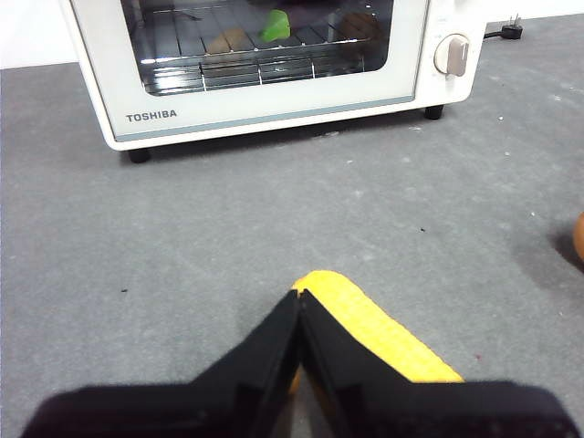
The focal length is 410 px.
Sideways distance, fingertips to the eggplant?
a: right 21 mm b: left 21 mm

b: left 21 mm

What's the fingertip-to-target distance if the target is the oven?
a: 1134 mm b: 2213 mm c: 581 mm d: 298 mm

d: 298 mm

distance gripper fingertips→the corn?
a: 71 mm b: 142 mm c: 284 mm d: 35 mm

a: 71 mm

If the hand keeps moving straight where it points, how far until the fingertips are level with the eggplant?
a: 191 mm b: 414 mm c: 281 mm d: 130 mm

c: 281 mm

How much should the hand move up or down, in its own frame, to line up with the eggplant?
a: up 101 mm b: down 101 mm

a: up 101 mm

